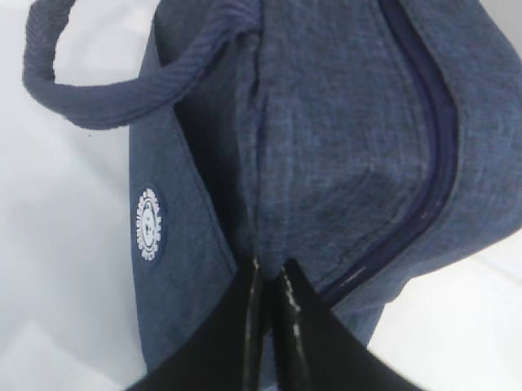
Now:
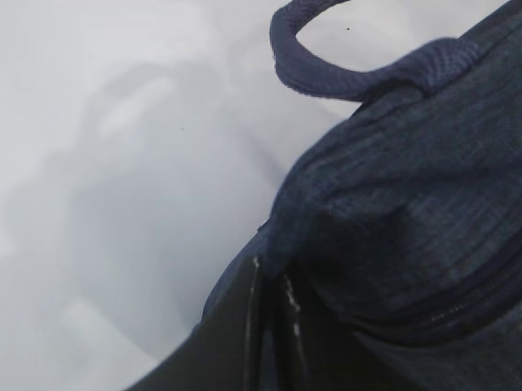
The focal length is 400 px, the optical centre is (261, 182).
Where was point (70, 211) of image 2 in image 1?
out of view
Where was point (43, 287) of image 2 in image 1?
out of view
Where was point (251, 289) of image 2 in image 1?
on the gripper
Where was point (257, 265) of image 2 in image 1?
on the gripper
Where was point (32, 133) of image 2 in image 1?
out of view
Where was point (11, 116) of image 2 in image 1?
out of view
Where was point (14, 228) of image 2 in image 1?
out of view
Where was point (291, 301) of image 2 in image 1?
on the gripper
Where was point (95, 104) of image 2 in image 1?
out of view
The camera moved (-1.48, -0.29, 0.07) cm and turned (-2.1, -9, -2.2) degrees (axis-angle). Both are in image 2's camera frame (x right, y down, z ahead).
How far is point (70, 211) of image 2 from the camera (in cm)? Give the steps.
In image 1: out of view, so can't triangulate
Depth by eye ~ 24.7 cm
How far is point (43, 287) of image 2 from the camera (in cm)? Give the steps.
In image 1: out of view, so can't triangulate
Depth by eye ~ 21.9 cm
